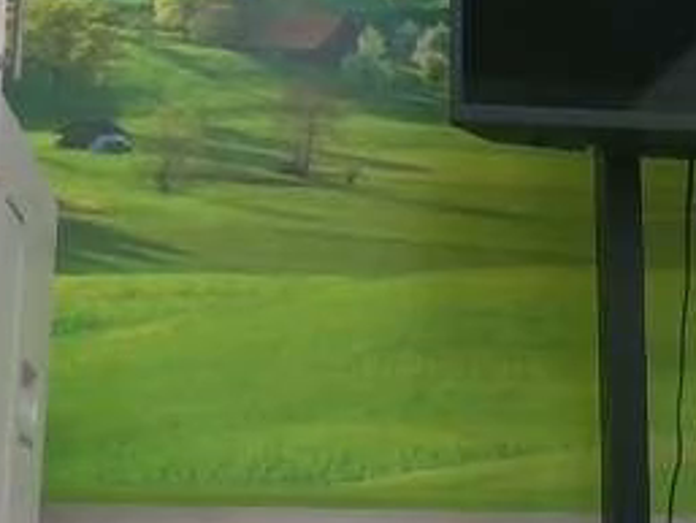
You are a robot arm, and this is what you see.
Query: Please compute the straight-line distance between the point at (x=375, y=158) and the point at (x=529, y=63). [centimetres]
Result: approx. 29.4 centimetres
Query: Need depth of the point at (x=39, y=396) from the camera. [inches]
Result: approx. 39.1 inches
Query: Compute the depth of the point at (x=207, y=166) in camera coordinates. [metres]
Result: approx. 1.355 metres
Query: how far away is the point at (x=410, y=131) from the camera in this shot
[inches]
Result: approx. 54.6 inches
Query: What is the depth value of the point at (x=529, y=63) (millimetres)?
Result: approx. 1130 millimetres
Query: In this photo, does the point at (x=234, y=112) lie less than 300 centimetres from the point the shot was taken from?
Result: yes
